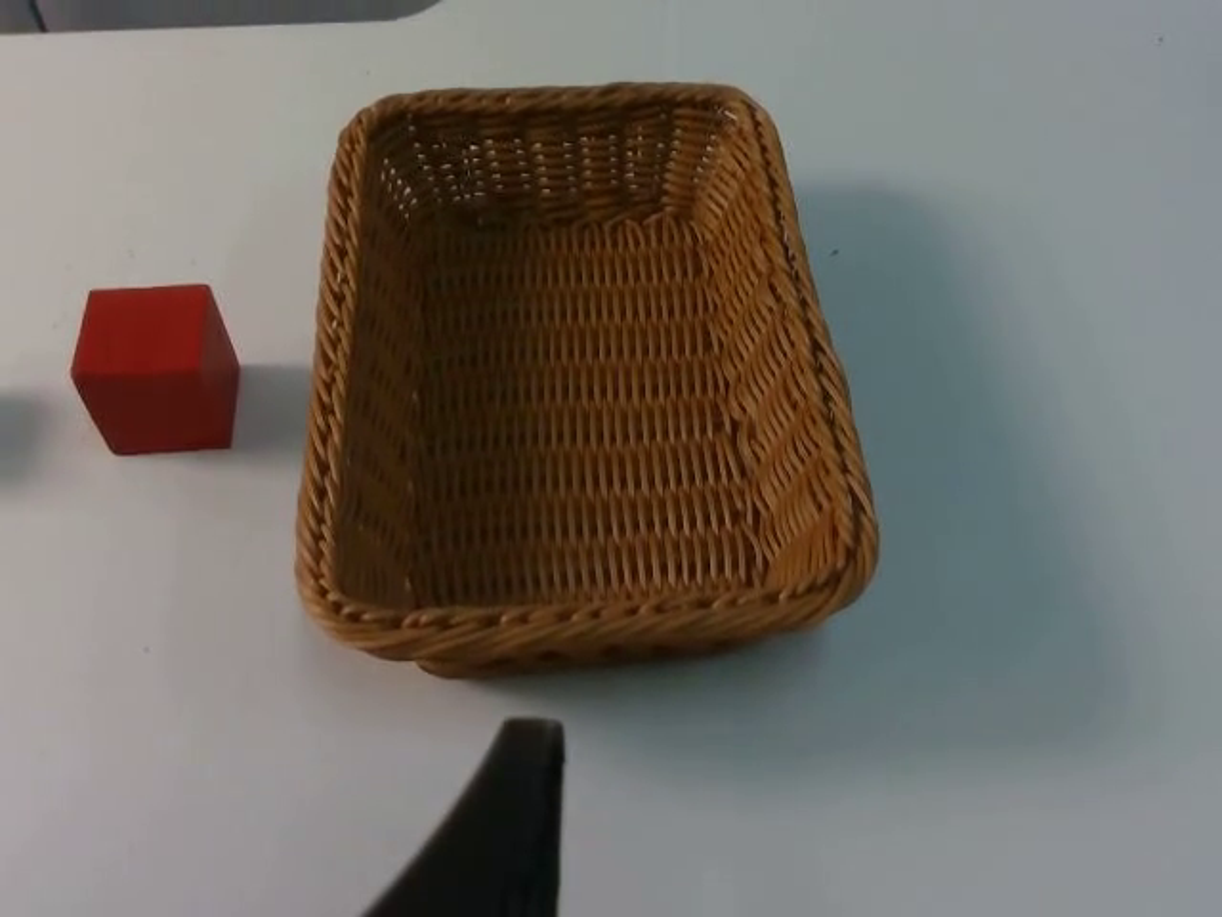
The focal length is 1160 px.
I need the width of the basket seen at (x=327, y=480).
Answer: 206 millimetres
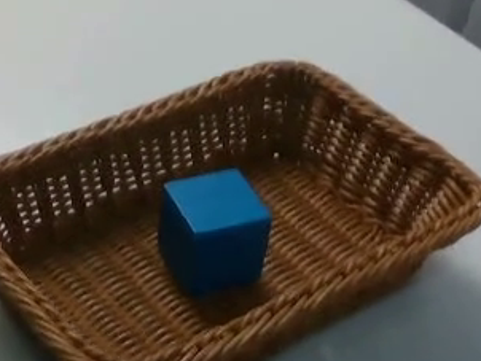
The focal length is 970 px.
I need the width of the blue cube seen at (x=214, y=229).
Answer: 73 millimetres
